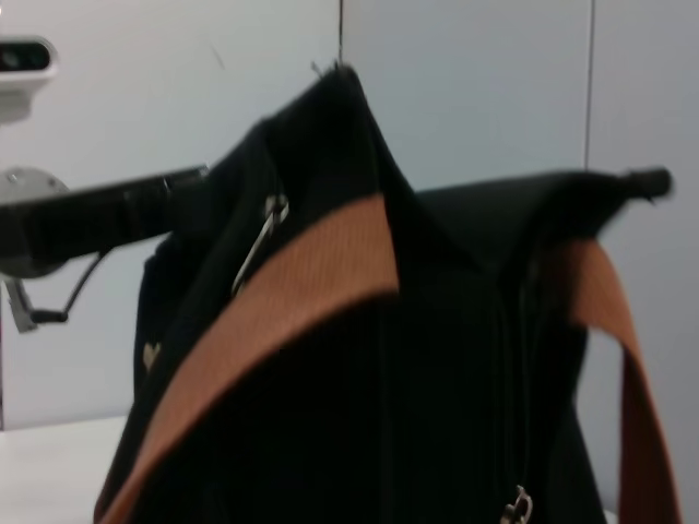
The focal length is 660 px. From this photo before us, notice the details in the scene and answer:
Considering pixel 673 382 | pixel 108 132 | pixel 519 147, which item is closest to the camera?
pixel 673 382

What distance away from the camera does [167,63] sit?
2.566 ft

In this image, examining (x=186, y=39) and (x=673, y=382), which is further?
(x=186, y=39)

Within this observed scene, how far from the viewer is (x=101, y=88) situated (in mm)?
747

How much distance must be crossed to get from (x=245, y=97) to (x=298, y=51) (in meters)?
0.098

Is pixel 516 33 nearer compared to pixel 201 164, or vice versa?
pixel 516 33

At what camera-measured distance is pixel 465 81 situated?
701 millimetres

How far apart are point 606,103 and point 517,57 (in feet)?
0.383

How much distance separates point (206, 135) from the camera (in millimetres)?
815

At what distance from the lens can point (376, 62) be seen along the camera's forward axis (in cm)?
83.2

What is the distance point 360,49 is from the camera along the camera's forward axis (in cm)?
85.9

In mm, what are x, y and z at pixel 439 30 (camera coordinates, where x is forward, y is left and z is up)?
(735, -91, 258)

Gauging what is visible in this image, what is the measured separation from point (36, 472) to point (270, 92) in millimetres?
509

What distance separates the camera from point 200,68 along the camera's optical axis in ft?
2.630

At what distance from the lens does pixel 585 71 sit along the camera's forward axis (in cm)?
58.1

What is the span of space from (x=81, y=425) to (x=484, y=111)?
568mm

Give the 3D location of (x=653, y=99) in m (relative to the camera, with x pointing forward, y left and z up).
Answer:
(0.528, -0.235, 0.130)

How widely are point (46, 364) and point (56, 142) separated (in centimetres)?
24.7

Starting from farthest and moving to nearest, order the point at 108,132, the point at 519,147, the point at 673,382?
the point at 108,132, the point at 519,147, the point at 673,382

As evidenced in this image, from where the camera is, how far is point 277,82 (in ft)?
2.799

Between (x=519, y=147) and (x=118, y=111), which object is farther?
(x=118, y=111)

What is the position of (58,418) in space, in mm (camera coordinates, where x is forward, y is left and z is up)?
(763, 341, -178)

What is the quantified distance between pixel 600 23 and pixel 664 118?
10.8 cm
